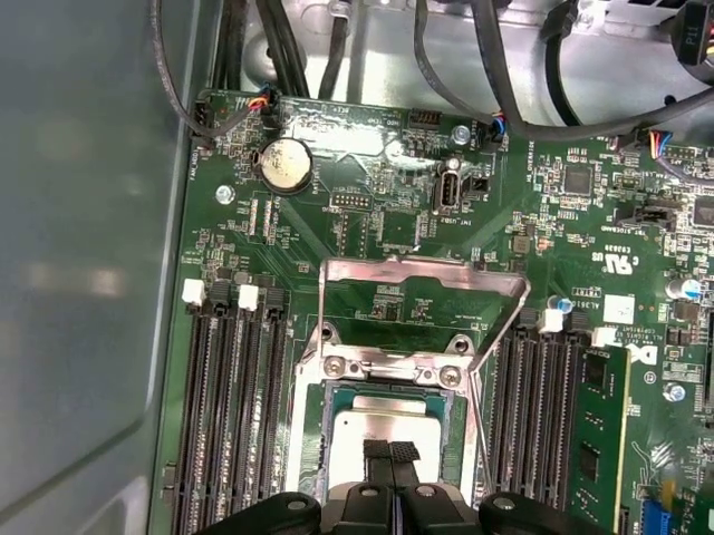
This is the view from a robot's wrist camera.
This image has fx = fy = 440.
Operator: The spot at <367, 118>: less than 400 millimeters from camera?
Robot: yes
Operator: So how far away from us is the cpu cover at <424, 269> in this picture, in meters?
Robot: 0.182
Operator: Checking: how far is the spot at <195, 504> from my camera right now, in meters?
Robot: 0.173
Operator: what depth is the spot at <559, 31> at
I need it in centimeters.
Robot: 19.2
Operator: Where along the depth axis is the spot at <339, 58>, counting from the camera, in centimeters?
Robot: 19.9
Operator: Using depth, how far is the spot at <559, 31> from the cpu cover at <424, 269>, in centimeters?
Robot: 12.1
